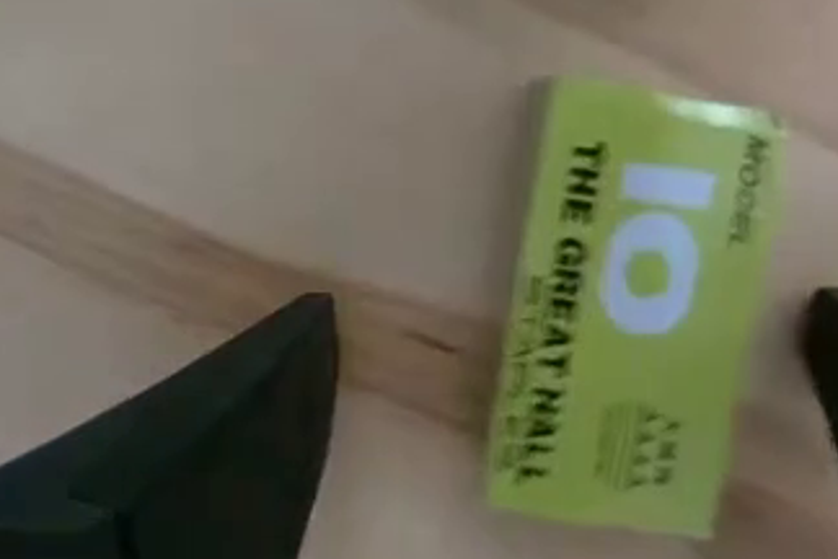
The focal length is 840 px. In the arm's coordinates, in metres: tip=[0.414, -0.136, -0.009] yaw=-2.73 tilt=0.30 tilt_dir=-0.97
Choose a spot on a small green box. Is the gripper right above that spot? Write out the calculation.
Small green box: pixel (640, 317)
Spot straight below the gripper: (599, 340)
Offset right in the image ~ 0.005 m
Offset up in the image ~ 0.006 m
Image right, in the arm's axes = (cos(yaw), sin(yaw)) = (cos(-2.73), sin(-2.73)) = (-0.916, -0.400)
Image up, in the arm's axes = (-sin(yaw), cos(yaw)) = (0.400, -0.916)
Move = offset right * image right + offset up * image up = 0.005 * (-0.916, -0.400) + 0.006 * (0.400, -0.916) = (-0.002, -0.007) m
Target = tip + move = (0.414, -0.136) + (-0.002, -0.007) = (0.412, -0.143) m
Distance to move = sqrt((-0.002)**2 + (-0.007)**2) = 0.007 m
Lined up (within 0.02 m)? 0.007 < 0.02, so yes
